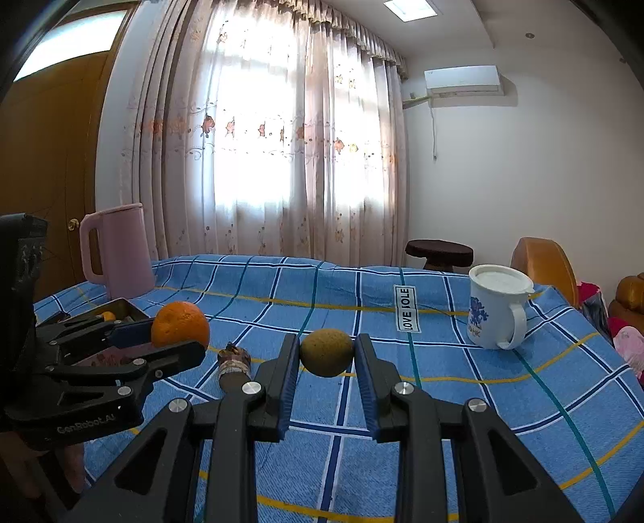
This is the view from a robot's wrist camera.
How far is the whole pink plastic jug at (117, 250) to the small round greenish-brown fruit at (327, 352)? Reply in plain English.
Straight-line distance, the whole pink plastic jug at (117, 250) to the small round greenish-brown fruit at (327, 352): 22.1 in.

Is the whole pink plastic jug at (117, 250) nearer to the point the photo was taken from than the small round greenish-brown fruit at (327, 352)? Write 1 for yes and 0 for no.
0

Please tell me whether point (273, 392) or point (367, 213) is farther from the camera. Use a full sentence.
Of the pair point (273, 392) and point (367, 213), the one farther out is point (367, 213).

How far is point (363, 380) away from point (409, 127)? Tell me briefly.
The Euclidean distance from point (363, 380) to point (409, 127) measures 111.0 in.

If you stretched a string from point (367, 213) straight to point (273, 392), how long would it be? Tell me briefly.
Straight-line distance, point (367, 213) to point (273, 392): 82.8 in.

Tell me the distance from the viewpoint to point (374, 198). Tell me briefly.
Point (374, 198) appears at a camera distance of 81.1 in.

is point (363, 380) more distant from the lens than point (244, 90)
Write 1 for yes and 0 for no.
0

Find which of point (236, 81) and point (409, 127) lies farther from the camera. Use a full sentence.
Comparing point (409, 127) and point (236, 81), the more distant object is point (409, 127).

